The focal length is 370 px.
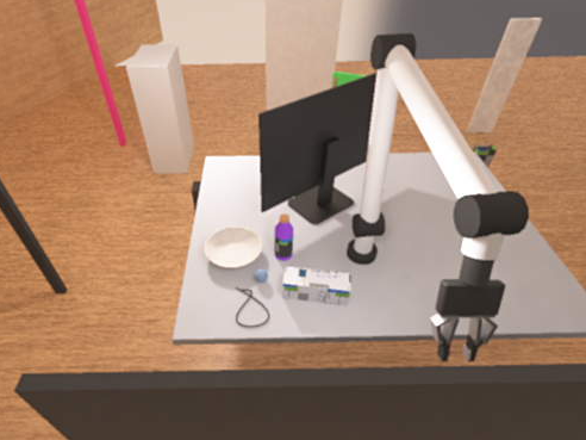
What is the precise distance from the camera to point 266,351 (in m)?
1.895

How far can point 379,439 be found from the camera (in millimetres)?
509

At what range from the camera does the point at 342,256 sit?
1252 mm

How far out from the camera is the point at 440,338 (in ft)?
2.321

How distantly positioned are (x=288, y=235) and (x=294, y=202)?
0.315 m

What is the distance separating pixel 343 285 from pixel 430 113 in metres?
0.513

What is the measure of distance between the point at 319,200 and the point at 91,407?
3.613 ft

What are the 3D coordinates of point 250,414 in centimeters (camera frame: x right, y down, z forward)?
(-5.1, 23.3, 43.3)

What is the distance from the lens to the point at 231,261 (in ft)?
3.965

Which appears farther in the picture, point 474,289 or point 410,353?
point 410,353

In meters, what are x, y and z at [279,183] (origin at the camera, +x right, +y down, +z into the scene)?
(-0.047, -0.120, 1.229)

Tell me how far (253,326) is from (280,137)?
55.5 centimetres

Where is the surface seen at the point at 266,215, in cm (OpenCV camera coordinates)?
(-10.2, -1.7, 139.9)

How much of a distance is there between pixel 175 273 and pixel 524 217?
6.561 feet

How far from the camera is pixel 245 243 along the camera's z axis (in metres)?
1.270

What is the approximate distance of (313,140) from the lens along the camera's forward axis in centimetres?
123.0

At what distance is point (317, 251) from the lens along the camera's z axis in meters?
1.268

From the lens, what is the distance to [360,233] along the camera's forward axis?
1140mm

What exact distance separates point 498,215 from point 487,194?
1.52 inches
